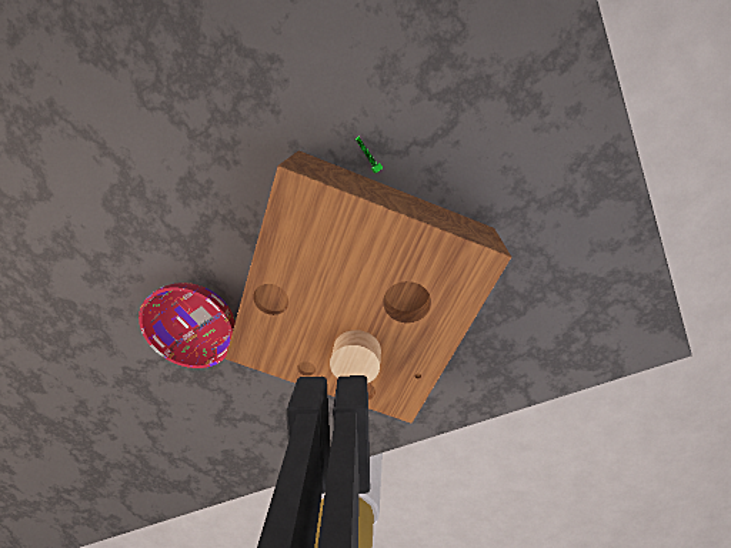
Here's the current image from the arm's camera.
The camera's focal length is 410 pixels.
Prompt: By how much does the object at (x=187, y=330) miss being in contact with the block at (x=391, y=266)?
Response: Approx. 0.009 meters.

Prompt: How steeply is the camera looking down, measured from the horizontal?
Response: Approx. 64 degrees.

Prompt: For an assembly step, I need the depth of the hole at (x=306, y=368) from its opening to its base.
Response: Approx. 0.005 meters.

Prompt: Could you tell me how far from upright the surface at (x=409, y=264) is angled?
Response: Approx. 90 degrees.

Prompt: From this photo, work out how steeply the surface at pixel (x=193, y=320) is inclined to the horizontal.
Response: Approx. 0 degrees.

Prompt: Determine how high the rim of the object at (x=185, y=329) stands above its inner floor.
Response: Approx. 0.021 meters.

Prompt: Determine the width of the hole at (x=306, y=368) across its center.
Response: Approx. 0.017 meters.

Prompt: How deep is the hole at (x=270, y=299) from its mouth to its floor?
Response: Approx. 0.006 meters.

